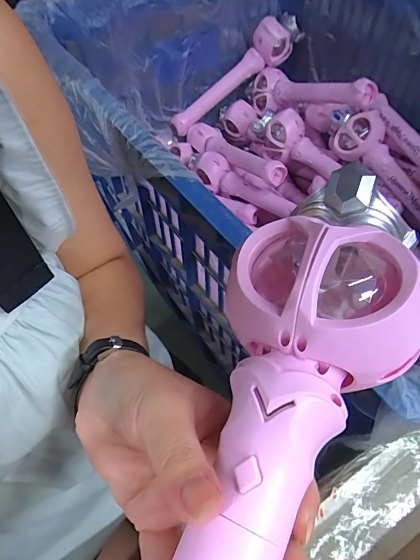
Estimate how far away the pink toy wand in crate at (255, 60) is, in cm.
85.3
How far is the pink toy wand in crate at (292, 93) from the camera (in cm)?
79.8
